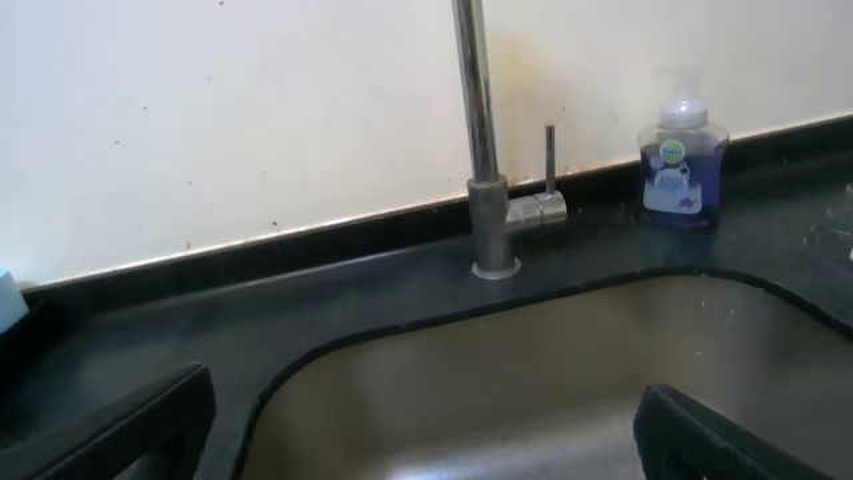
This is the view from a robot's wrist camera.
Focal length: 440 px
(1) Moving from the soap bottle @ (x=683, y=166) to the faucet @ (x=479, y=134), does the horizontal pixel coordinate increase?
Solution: no
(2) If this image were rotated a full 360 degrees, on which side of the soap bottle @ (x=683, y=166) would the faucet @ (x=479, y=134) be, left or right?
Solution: left
